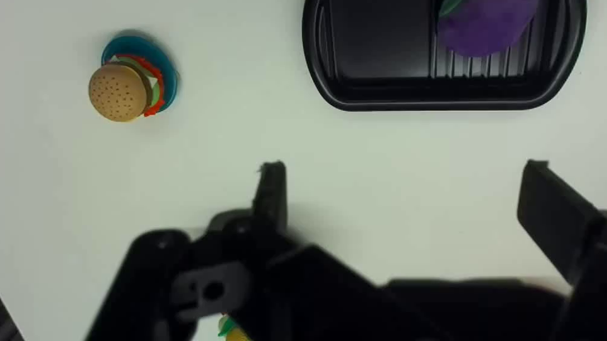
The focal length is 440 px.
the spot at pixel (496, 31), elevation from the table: 7.1 cm
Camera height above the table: 46.7 cm
